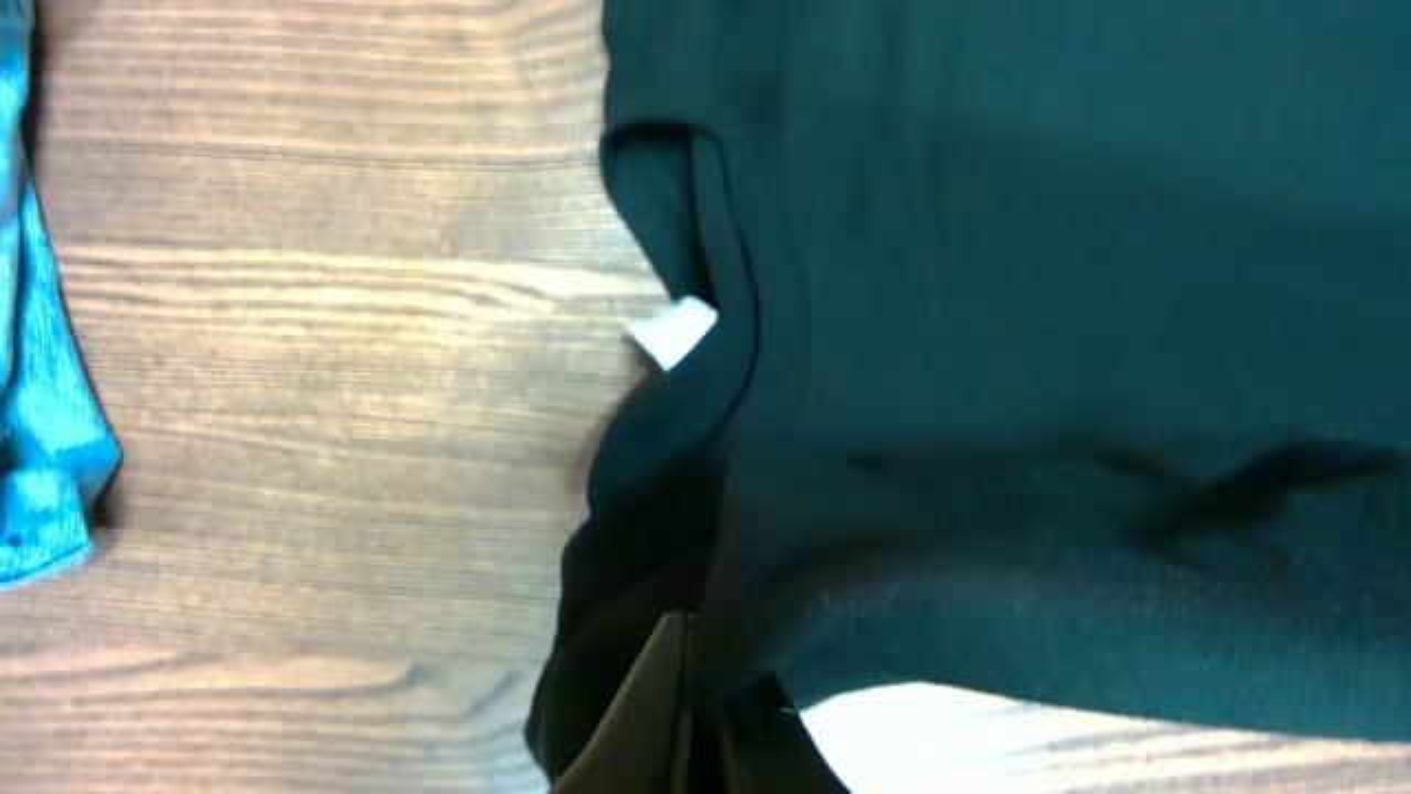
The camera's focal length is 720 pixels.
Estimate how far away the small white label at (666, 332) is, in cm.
27.6
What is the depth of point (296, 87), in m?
0.28
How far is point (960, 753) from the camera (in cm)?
28.8
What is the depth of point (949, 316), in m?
0.27
